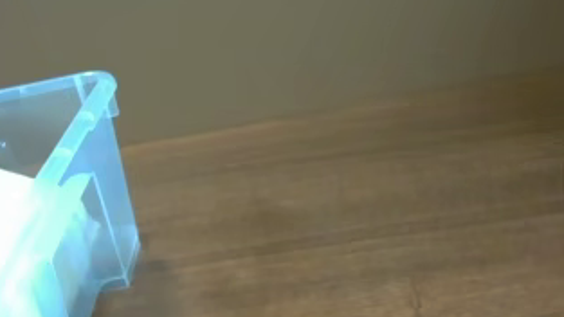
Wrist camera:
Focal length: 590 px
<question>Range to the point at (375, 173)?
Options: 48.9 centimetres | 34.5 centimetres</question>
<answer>48.9 centimetres</answer>
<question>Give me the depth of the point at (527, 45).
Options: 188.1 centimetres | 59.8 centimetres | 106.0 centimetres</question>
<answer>59.8 centimetres</answer>
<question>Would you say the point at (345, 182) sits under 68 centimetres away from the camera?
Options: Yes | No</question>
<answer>Yes</answer>
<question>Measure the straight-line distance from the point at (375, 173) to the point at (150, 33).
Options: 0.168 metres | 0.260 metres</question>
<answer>0.260 metres</answer>
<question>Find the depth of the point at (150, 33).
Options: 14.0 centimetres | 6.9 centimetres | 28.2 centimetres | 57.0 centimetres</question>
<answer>57.0 centimetres</answer>
